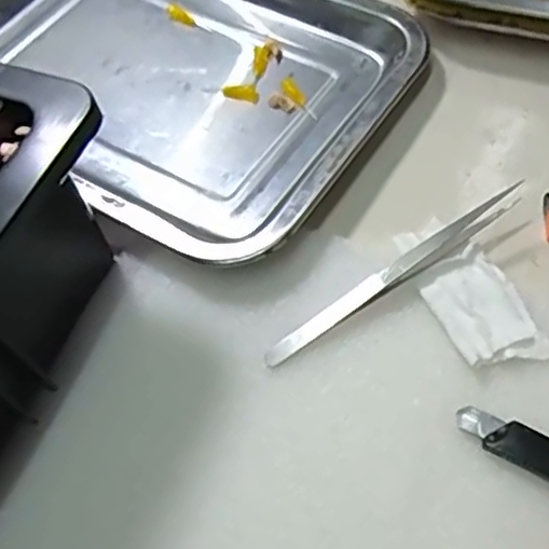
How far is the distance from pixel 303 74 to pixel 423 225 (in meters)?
0.115

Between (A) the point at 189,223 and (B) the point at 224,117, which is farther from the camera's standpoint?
(B) the point at 224,117

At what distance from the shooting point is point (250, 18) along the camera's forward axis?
41.4 cm

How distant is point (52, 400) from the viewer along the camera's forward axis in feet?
0.987

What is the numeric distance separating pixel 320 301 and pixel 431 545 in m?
0.112

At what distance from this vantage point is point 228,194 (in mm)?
346

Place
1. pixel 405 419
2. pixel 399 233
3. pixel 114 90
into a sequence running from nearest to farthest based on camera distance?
pixel 405 419 < pixel 399 233 < pixel 114 90

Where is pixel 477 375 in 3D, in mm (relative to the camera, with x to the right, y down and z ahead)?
(83, 42, 275)

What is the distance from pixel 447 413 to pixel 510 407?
25mm

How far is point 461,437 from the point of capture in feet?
0.870

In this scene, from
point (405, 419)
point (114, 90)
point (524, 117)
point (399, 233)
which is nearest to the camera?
point (405, 419)

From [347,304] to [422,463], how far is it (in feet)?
0.250

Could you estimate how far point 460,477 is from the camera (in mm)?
259

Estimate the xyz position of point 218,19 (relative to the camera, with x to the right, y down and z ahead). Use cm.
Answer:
(-3.1, -14.8, 42.3)

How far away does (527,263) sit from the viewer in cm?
30.5

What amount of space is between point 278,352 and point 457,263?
0.088 metres

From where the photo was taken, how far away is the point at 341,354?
293 millimetres

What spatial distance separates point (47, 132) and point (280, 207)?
101 millimetres

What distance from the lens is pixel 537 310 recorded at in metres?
0.287

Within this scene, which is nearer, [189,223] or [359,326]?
[359,326]

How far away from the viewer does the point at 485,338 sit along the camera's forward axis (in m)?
0.280

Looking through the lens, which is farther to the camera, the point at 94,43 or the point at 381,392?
the point at 94,43

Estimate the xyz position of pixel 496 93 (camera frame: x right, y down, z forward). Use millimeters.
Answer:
(118, -96, 362)
